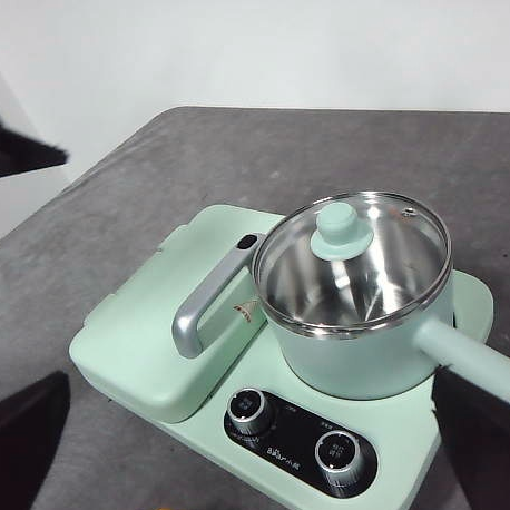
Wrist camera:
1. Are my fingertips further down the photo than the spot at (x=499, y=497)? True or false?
False.
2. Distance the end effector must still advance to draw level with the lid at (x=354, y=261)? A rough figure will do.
Looks like 26 centimetres.
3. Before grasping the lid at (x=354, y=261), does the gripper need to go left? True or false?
false
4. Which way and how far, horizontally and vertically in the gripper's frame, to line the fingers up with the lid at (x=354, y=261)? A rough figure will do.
Shift 8 centimetres to the right and 6 centimetres down.
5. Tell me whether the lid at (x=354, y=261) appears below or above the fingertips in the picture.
In the picture, the lid at (x=354, y=261) is above the fingertips.
